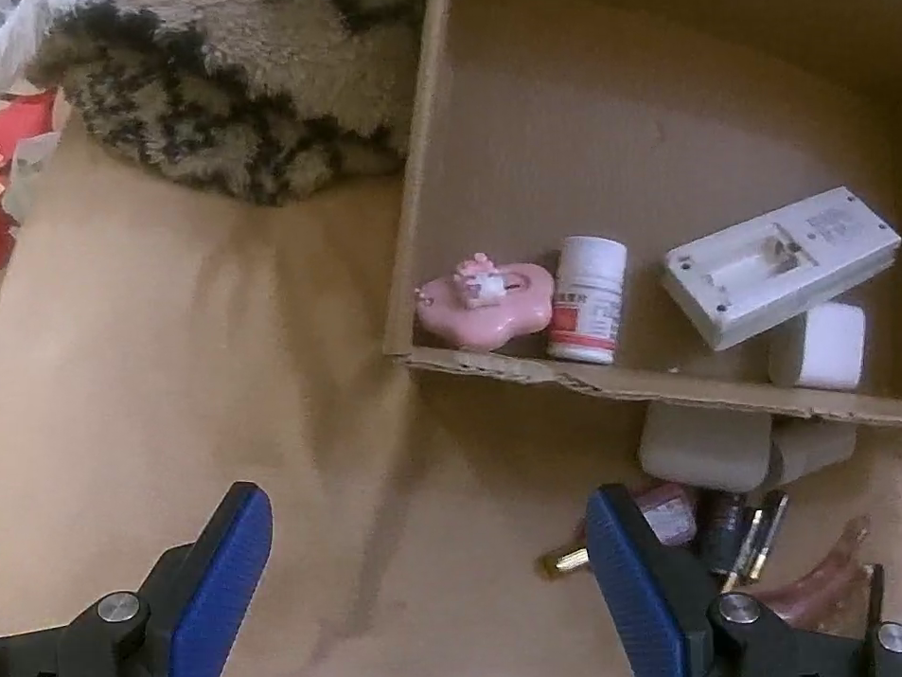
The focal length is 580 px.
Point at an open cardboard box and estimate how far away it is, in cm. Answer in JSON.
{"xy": [424, 91], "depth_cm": 13.1}
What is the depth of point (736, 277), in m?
0.217
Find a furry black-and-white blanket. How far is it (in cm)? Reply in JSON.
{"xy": [244, 24], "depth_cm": 19.5}
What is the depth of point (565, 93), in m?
0.236
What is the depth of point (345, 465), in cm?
20.3
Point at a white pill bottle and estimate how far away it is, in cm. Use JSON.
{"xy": [588, 298], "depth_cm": 21.1}
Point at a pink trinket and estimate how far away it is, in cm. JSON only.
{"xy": [483, 306], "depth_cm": 21.0}
